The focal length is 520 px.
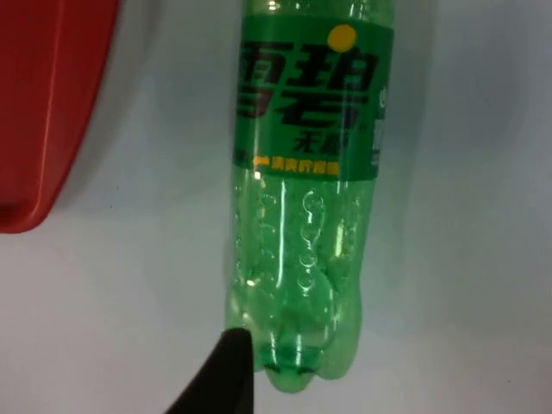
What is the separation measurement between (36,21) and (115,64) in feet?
0.129

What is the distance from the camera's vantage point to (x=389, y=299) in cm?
27.5

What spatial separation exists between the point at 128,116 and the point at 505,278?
206 millimetres

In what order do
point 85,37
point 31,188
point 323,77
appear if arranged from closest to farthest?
point 323,77, point 85,37, point 31,188

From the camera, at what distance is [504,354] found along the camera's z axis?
0.910ft

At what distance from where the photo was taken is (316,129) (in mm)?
201

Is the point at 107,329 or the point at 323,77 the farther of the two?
the point at 107,329

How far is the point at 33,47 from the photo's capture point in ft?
0.830

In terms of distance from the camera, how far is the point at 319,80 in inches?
7.72

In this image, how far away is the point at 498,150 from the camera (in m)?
0.255

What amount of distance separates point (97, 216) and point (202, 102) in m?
0.082

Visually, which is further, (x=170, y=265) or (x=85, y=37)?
(x=170, y=265)

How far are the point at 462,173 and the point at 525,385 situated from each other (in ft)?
0.391

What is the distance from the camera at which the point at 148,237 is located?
0.277m

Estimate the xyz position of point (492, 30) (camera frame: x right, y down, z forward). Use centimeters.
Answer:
(10.0, -8.8, 24.3)

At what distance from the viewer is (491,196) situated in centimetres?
26.0

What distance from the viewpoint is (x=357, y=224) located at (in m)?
0.261

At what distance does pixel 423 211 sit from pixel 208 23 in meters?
0.139

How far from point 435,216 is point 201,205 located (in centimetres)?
11.9

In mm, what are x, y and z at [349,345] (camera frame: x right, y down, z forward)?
(39, 65, 276)

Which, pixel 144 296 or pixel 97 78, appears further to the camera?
pixel 144 296

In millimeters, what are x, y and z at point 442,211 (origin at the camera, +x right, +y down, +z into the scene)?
(83, -5, 263)

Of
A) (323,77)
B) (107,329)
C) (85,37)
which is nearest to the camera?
(323,77)
